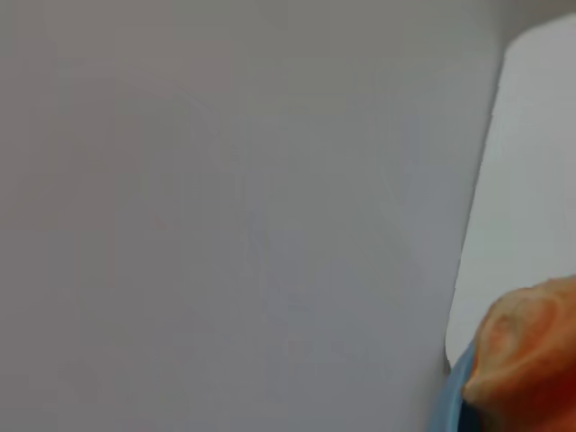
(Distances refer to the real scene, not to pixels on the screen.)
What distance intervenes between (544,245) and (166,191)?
0.985 feet

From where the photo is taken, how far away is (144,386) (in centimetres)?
26.2

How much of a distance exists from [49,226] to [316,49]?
22.4 cm

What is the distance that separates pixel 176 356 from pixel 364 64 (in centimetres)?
26.2

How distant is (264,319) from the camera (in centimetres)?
31.3

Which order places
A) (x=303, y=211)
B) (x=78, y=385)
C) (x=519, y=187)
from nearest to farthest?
(x=78, y=385), (x=303, y=211), (x=519, y=187)

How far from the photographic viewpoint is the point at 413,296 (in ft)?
1.348

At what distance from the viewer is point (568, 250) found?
0.410 m

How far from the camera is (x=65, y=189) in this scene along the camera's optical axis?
252 mm

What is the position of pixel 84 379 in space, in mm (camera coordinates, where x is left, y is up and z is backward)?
(88, -71, -245)

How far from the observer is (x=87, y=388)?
9.65 inches

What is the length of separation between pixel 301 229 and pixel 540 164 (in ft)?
0.818

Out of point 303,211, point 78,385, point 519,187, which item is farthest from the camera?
point 519,187

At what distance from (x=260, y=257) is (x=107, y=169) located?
0.101 metres

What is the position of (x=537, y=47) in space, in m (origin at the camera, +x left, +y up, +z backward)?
(-0.256, 0.172, -0.555)

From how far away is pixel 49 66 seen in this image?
10.05 inches

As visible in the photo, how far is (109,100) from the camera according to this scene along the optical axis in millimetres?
272

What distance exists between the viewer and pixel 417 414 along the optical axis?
0.389 m

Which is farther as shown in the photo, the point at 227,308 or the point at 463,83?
the point at 463,83

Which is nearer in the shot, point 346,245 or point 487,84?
point 346,245

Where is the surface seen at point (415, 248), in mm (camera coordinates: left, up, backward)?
(-103, -24, -423)

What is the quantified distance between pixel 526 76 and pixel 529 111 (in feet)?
0.163
